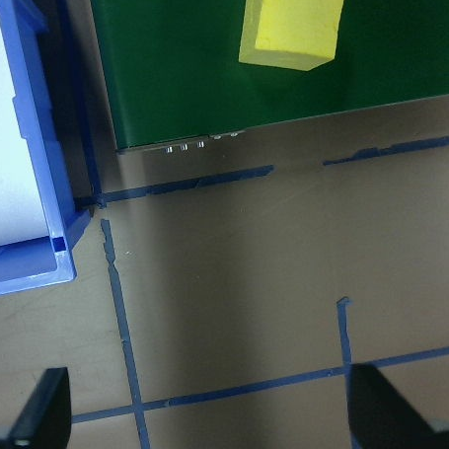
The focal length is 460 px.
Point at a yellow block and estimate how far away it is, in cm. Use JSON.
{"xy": [293, 21], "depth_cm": 32.8}
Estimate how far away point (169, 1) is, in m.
0.376
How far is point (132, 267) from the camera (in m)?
0.485
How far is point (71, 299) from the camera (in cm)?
48.8
